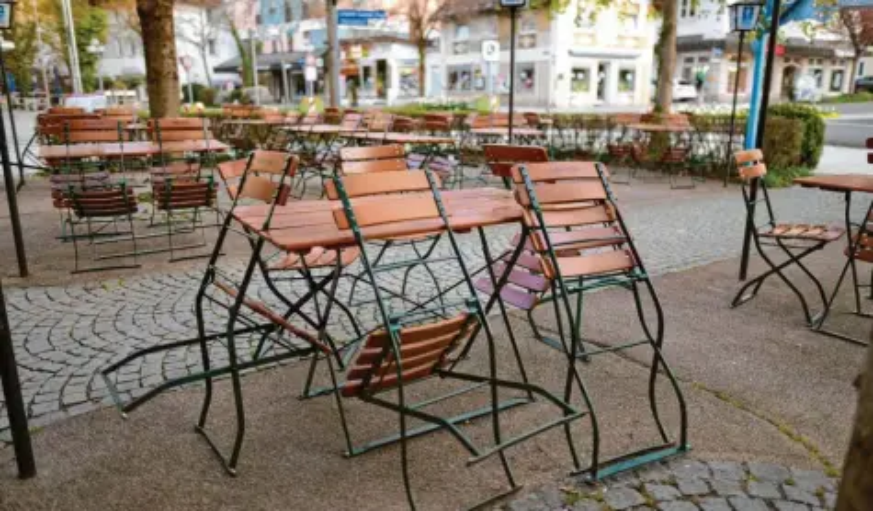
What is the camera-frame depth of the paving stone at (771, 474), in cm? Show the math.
Opposite edges: (748, 468), (790, 474)
Actual size parallel to the image plane ≈ 16.9 cm
Size in the image = sqrt((790 - 748)^2 + (474 - 468)^2) = 42 px
Focal length ≈ 720 px
Depth = focal length * actual size / size in the image = 720 * 16.9 / 42 = 289.7 cm
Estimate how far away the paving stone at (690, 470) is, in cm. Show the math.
Opposite edges: (670, 468), (708, 469)
Actual size parallel to the image plane ≈ 15.4 cm
Size in the image = sqrt((708 - 670)^2 + (469 - 468)^2) = 38 px
Depth = focal length * actual size / size in the image = 720 * 15.4 / 38 = 291.8 cm
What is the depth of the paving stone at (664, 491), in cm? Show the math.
Opposite edges: (645, 490), (680, 493)
Actual size parallel to the image plane ≈ 13.4 cm
Size in the image = sqrt((680 - 645)^2 + (493 - 490)^2) = 35 px
Depth = focal length * actual size / size in the image = 720 * 13.4 / 35 = 275.7 cm
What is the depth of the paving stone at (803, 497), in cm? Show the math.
Opposite edges: (783, 491), (820, 501)
Actual size parallel to the image plane ≈ 14.3 cm
Size in the image = sqrt((820 - 783)^2 + (501 - 491)^2) = 38 px
Depth = focal length * actual size / size in the image = 720 * 14.3 / 38 = 270.9 cm
